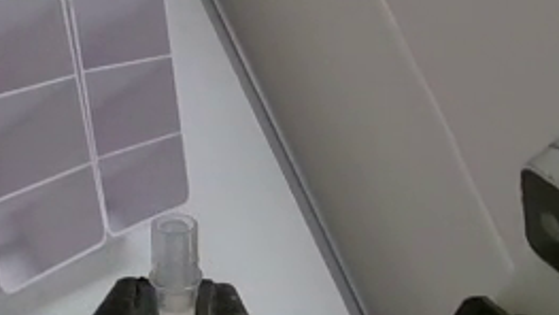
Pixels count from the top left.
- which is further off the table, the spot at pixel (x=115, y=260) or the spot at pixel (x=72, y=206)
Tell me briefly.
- It's the spot at pixel (x=72, y=206).
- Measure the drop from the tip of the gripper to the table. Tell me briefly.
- I'd estimate 34.6 centimeters.
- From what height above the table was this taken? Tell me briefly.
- The camera is at 44.6 centimeters.
